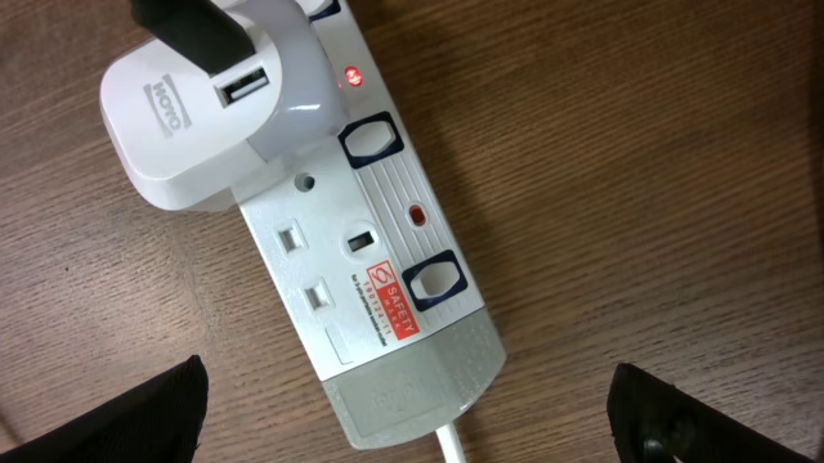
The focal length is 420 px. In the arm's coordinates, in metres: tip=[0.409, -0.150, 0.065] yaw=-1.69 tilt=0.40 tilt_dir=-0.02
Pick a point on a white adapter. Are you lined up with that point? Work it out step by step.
White adapter: pixel (259, 126)
Going straight down, the gripper lands at: (414, 325)
Gap right in the image ~ -0.041 m
Gap up in the image ~ 0.062 m
Image right, in the arm's axes = (cos(yaw), sin(yaw)) = (cos(-1.69), sin(-1.69)) = (-0.119, -0.993)
Image up, in the arm's axes = (-sin(yaw), cos(yaw)) = (0.993, -0.119)
Move = gap right * image right + gap up * image up = -0.041 * (-0.119, -0.993) + 0.062 * (0.993, -0.119) = (0.066, 0.033) m
Goal = tip + move = (0.409, -0.150) + (0.066, 0.033) = (0.475, -0.117) m
Distance to move = sqrt(0.066**2 + 0.033**2) = 0.074 m
Lined up (within 0.02 m)? 0.074 >= 0.02, so no
